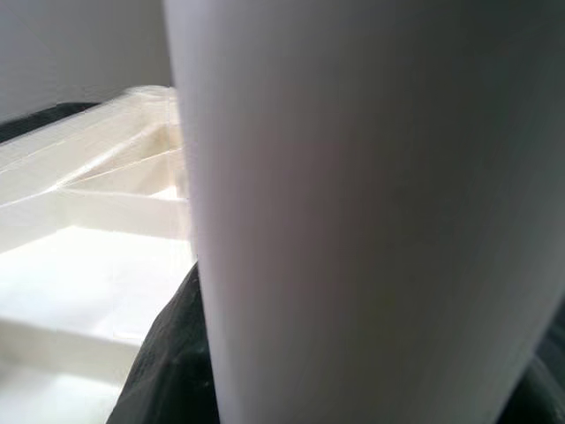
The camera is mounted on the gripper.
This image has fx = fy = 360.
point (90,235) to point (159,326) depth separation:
8 inches
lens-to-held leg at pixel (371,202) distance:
2 inches
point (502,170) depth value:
2 inches
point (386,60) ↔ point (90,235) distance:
11 inches
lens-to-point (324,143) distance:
2 inches
